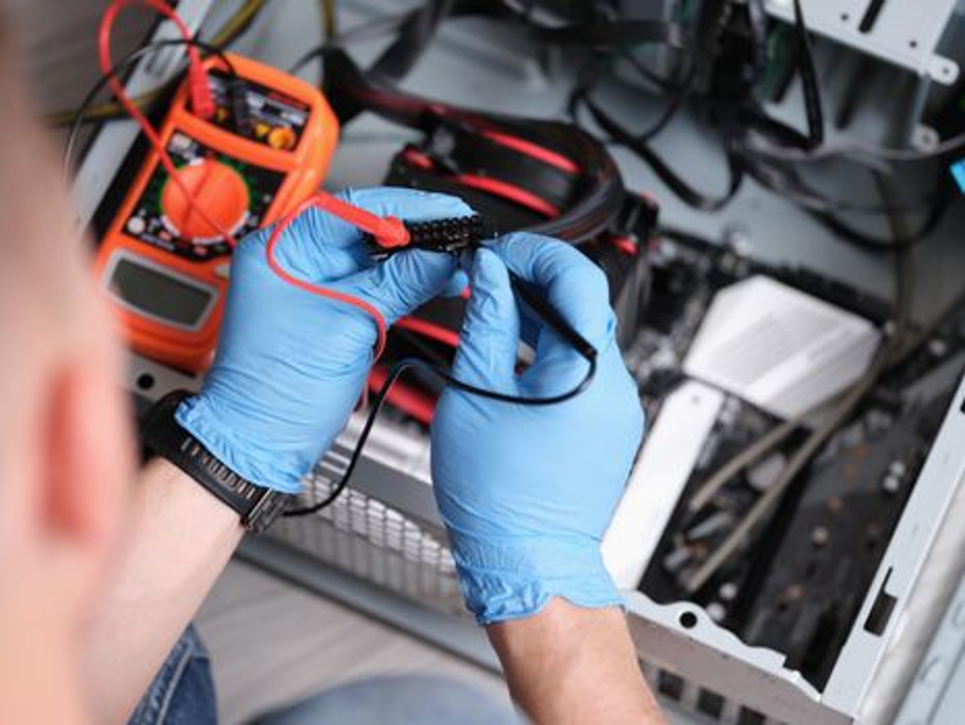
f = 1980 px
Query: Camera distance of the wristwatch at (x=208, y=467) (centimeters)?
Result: 89.2 cm
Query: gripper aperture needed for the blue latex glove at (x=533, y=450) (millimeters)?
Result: 88 mm
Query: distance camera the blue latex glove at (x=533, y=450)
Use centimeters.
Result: 85.8 cm
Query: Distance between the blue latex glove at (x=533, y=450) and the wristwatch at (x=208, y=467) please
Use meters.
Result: 0.148 m
